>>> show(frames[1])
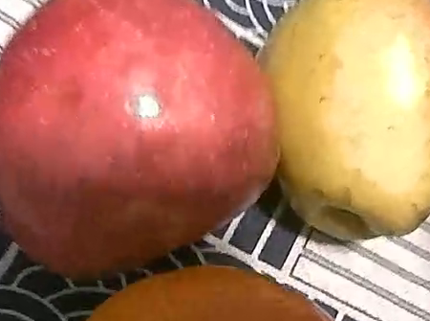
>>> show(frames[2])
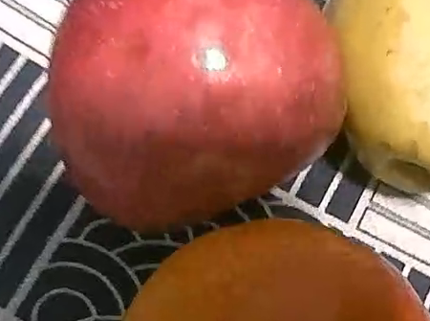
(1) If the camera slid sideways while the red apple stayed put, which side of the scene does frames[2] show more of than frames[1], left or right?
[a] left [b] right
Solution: a
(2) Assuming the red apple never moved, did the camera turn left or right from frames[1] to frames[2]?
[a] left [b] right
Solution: a
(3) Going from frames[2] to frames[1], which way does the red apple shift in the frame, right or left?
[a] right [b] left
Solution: b
